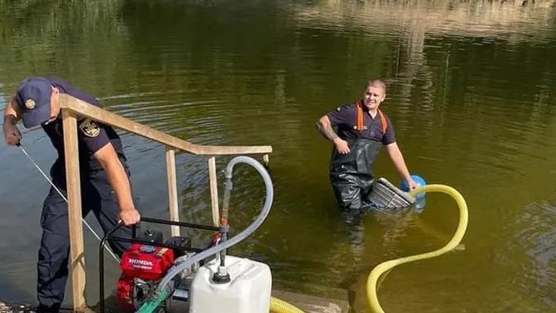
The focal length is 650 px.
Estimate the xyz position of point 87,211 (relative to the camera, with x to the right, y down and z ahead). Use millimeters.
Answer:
(-1376, 397, 4704)

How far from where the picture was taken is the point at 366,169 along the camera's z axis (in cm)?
712

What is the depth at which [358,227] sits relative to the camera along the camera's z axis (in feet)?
23.0

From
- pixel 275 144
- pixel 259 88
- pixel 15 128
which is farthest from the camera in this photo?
pixel 259 88

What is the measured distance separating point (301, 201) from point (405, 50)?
41.8 feet

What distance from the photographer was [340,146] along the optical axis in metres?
6.84

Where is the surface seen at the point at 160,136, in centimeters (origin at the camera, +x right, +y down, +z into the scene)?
(-79, -13, 440)

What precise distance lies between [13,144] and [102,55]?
13.0m

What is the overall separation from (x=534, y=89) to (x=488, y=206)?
7645 mm

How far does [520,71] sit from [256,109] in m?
7.97

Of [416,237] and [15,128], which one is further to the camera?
[416,237]

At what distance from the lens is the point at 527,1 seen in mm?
34340

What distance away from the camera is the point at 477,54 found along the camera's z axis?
18.5 m

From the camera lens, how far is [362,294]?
5.56 meters

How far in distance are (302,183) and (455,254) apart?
2.51m

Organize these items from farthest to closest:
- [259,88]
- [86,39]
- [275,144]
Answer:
[86,39], [259,88], [275,144]

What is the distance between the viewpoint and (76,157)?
3.84 metres

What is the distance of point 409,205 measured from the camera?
7.31 m

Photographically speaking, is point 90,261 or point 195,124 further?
point 195,124

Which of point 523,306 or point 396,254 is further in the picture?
point 396,254

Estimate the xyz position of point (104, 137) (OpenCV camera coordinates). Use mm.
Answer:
(-1079, -117, 4048)

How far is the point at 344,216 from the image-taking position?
7.25 metres

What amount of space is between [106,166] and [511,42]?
19525 millimetres
